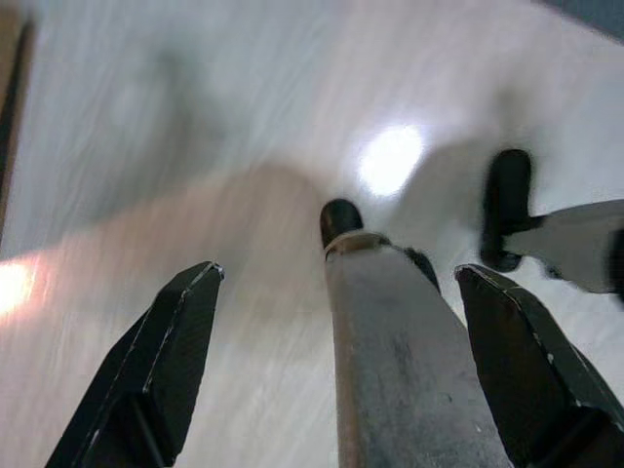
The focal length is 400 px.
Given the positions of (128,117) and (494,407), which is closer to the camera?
(494,407)

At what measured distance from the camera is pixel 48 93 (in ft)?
1.994

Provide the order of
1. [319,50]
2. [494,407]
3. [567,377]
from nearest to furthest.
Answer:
1. [567,377]
2. [494,407]
3. [319,50]

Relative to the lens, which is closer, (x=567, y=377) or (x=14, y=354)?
(x=567, y=377)

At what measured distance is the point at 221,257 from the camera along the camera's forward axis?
0.656 metres

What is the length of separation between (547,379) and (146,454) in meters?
0.074

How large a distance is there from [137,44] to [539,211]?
659 mm

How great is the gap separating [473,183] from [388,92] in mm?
196

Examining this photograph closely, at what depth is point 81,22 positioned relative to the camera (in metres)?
0.588

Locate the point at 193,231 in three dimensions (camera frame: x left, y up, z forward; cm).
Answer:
(20.0, 0.3, 64.8)

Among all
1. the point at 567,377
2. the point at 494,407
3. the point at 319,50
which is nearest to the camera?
the point at 567,377

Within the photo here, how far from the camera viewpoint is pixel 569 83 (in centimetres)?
58.2

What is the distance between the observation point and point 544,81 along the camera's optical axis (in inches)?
23.16

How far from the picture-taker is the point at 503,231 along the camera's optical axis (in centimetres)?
60.0

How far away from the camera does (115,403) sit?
0.209 ft

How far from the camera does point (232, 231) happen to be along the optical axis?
64.8cm

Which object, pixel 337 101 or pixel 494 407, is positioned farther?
pixel 337 101

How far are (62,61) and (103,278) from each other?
0.342m

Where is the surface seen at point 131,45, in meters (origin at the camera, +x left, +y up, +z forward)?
(0.276, 0.281, 0.590)

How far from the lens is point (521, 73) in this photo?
583 millimetres

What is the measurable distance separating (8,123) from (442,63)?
66.6cm

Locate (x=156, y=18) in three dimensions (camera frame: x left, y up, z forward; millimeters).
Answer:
(235, 317, 582)

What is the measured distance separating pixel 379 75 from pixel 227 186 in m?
0.288
